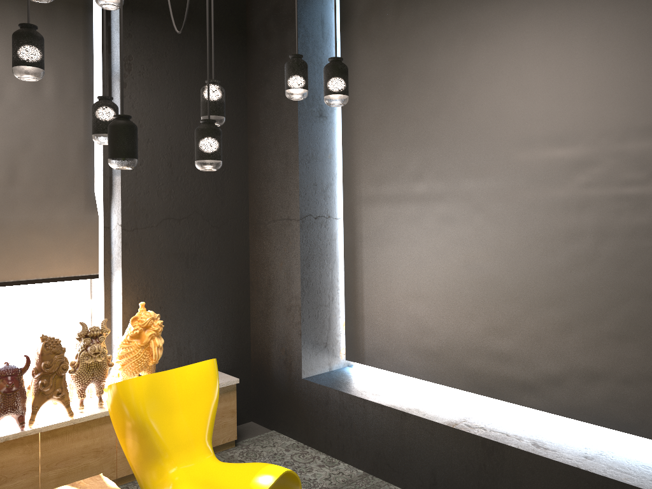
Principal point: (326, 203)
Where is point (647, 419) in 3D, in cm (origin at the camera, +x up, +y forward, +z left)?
(-111, 289, -165)

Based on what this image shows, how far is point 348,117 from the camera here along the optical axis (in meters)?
4.53

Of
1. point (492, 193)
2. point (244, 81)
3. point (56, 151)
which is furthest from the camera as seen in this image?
point (244, 81)

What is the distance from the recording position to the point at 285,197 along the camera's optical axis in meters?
4.44

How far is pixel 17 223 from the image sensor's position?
3815 mm

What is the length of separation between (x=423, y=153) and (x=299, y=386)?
78.7 inches

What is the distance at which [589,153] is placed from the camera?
10.2 feet

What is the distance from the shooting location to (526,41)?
3.39 metres

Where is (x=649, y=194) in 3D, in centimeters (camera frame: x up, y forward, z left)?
(5, 288, -166)

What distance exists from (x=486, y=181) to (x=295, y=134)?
1.52 m

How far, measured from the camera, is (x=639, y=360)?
292 centimetres

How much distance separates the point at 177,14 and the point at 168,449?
124 inches

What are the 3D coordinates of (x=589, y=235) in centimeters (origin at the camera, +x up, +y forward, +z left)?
(-17, 311, -145)

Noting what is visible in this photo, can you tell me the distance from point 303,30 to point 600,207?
2529mm

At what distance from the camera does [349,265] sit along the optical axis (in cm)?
452

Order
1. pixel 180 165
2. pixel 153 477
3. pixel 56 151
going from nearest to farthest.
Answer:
pixel 153 477
pixel 56 151
pixel 180 165

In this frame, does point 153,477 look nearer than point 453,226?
Yes

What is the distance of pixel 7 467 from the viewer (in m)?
3.20

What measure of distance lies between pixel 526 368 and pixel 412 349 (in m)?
0.88

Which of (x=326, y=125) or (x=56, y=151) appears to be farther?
(x=326, y=125)

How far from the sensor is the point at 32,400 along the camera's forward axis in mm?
3317

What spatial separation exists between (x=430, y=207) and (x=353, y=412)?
151 cm
